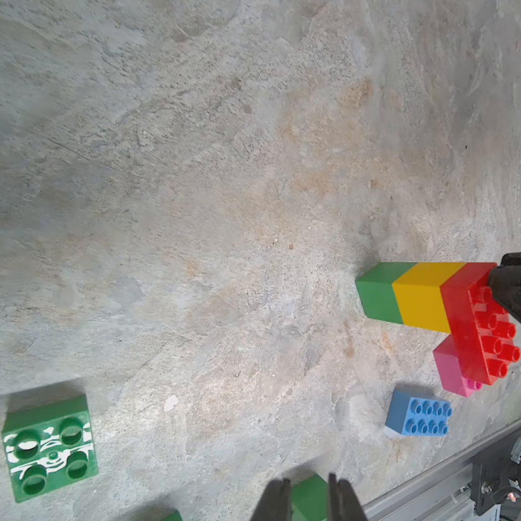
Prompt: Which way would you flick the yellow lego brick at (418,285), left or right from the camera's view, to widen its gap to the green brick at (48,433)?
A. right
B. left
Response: A

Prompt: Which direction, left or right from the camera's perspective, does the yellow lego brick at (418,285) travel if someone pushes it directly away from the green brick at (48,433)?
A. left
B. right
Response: B

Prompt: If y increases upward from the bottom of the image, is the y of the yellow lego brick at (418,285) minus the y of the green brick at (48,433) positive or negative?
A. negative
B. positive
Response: B

